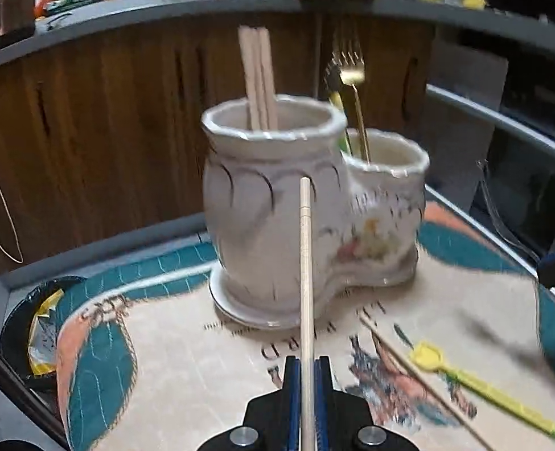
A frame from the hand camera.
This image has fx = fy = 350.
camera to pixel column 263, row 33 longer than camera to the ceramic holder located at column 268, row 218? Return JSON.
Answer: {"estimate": true}
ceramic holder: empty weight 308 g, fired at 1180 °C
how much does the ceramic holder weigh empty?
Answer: It weighs 308 g empty.
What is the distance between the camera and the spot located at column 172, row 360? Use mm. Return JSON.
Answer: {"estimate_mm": 231}
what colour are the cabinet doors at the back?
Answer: dark brown
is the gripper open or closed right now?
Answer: It's closed on a thin wooden stick.
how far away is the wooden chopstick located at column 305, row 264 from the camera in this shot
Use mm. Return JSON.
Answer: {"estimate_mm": 154}
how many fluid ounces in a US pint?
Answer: 16 fluid ounces
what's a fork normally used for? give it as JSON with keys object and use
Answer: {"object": "fork", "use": "picking up and eating food"}
